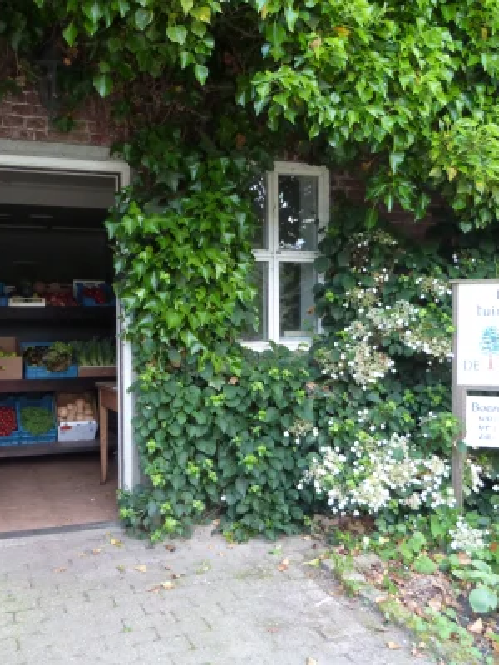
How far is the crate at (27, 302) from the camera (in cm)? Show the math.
Edge pixels: (7, 301), (45, 301)
Actual size ≈ 30.5 cm
Size in the image = 45 - 7 = 38 px
Focal length ≈ 640 px
Distance = focal length × actual size / size in the image = 640 × 30.5 / 38 = 513.7 cm
